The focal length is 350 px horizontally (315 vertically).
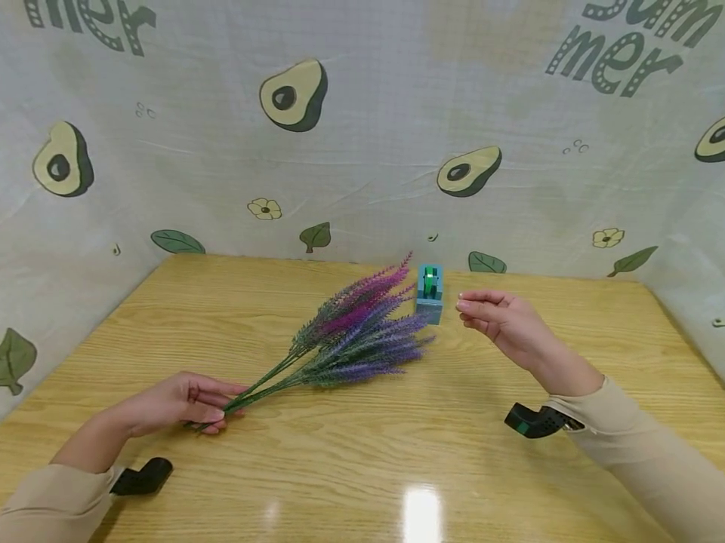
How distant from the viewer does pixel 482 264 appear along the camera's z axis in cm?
68.5

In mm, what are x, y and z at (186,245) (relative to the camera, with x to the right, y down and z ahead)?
(-358, -59, 766)

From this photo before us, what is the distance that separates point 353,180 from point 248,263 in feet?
1.04

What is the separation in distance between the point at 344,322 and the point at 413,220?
0.879 ft

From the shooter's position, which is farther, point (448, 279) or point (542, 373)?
point (448, 279)

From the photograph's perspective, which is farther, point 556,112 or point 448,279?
point 448,279

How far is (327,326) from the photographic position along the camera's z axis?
456mm

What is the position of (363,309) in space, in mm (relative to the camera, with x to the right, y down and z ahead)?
(2, 56, 466)

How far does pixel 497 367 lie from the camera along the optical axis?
1.689 ft

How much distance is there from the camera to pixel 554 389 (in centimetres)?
32.1

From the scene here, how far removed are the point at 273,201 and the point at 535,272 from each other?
1.747 ft

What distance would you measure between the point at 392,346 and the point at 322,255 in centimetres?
31.3

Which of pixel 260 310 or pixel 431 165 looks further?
pixel 260 310

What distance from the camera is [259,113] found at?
503 mm

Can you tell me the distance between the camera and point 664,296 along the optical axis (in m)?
0.59

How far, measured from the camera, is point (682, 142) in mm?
440

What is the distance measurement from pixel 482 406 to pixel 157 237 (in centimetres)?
68.3

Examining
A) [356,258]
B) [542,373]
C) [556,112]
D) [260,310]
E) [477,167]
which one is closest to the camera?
[542,373]

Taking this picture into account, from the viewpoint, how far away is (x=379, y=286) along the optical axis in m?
0.47

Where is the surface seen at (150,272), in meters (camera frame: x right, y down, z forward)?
(-0.403, 0.002, 0.726)

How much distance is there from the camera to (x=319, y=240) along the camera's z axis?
0.70 meters

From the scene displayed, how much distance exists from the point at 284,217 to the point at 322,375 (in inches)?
13.17

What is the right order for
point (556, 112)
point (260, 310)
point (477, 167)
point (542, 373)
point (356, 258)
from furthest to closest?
point (356, 258)
point (260, 310)
point (477, 167)
point (556, 112)
point (542, 373)
